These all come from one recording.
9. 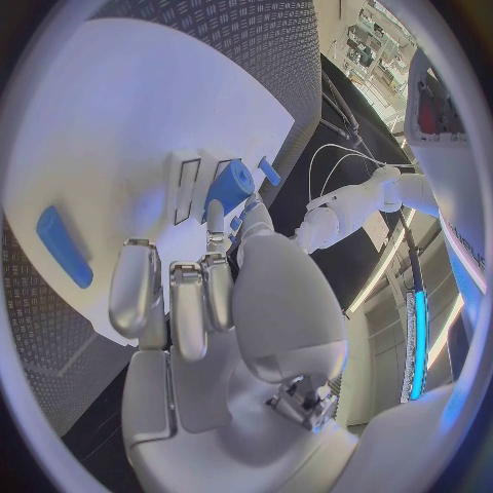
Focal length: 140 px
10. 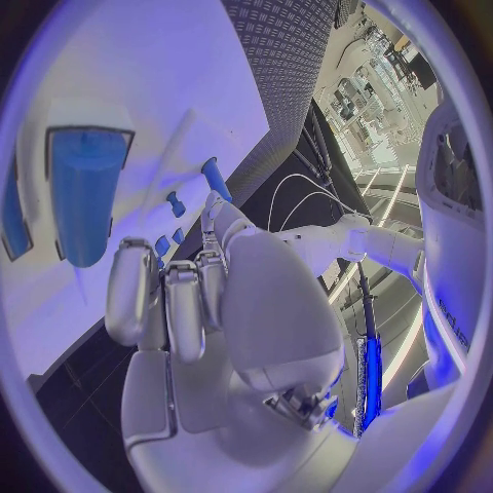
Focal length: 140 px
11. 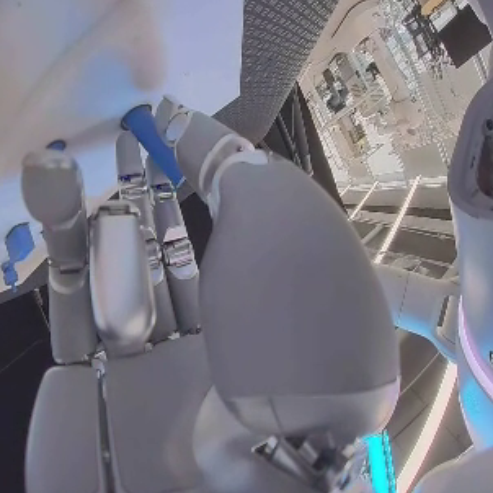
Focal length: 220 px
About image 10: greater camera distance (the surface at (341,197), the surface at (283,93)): surface at (341,197)
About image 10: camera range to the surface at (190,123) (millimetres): 83
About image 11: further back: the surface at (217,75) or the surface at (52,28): surface at (217,75)
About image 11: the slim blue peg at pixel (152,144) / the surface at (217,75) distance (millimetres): 77
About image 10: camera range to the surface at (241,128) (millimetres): 142
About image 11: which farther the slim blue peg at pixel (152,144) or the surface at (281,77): surface at (281,77)
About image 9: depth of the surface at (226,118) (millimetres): 105
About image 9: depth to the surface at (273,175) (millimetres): 205
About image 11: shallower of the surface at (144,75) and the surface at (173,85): surface at (144,75)
